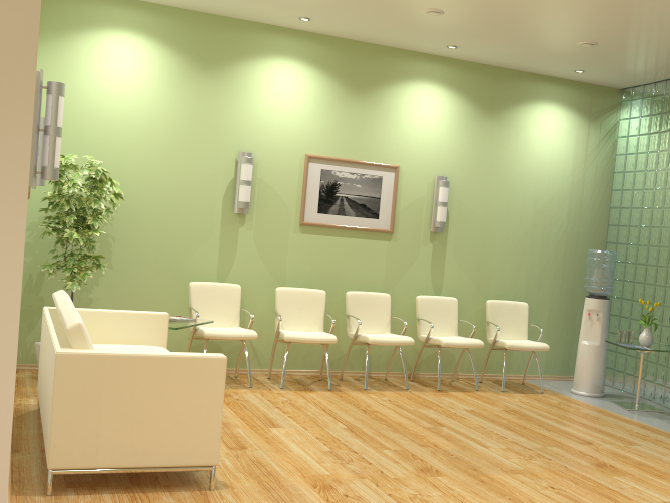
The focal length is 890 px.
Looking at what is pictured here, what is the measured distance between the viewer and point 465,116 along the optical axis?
931 centimetres

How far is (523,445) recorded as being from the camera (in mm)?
6492

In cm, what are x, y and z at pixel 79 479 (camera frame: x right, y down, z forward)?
(-138, 124, 491)

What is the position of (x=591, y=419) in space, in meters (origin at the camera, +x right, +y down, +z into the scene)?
(2.28, 1.49, 7.71)

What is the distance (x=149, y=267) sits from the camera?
8.34 m

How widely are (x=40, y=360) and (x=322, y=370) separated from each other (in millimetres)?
3032

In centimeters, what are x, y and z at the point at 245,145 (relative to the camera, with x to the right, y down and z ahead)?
(-84, -100, 857)

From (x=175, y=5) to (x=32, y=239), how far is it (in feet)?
8.03

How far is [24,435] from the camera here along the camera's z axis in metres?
5.76

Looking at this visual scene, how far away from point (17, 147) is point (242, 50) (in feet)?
15.4

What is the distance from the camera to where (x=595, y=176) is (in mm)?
9895

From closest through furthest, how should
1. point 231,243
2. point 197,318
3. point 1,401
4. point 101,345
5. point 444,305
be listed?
1. point 1,401
2. point 101,345
3. point 197,318
4. point 231,243
5. point 444,305

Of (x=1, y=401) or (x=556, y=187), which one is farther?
(x=556, y=187)

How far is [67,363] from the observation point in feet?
15.0

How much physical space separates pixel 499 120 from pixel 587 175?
1.28 meters

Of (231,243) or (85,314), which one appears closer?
(85,314)

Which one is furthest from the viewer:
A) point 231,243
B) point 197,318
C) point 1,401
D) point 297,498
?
point 231,243

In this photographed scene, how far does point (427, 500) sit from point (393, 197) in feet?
15.0

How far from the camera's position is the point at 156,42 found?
825cm

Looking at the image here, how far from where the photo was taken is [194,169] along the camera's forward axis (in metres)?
8.42

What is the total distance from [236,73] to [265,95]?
34 cm

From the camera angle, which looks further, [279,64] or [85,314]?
[279,64]

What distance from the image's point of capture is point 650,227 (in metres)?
9.21
